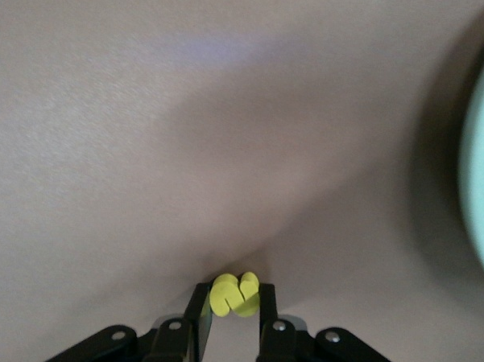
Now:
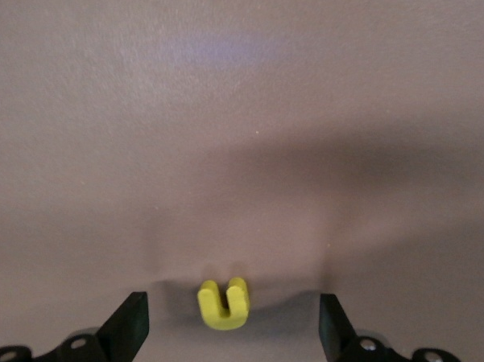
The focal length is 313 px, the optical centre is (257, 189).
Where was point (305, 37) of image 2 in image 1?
[149, 260]
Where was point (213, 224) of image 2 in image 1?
out of view
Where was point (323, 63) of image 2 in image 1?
[171, 273]
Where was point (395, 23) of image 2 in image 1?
[213, 230]
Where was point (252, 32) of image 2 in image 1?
[106, 269]
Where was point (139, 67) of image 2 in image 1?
[26, 320]
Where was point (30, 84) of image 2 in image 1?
out of view
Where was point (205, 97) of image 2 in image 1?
[90, 324]
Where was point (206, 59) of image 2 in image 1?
[78, 299]
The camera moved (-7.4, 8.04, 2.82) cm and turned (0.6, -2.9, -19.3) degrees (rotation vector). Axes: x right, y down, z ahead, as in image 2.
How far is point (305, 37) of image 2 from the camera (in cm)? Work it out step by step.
Same point in image 1: (149, 260)
Lens distortion: small
With the camera's turn undone = (149, 260) rotated by (-0.6, 2.9, 19.3) degrees = (148, 226)
Disparity in y = 226 - 37 = 189 px
Pixels from centre = 226 - 189 = 37 px
Depth = (focal length * move down - pixels from centre * move ahead) / disparity = (313 * 8.04 - 37 * 2.82) / 189 = (2516.52 - 104.34) / 189 = 2412.18 / 189 = 12.8 cm
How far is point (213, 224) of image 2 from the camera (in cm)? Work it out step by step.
Same point in image 1: out of view, so can't triangulate
Depth by eye ~ 14.8 cm
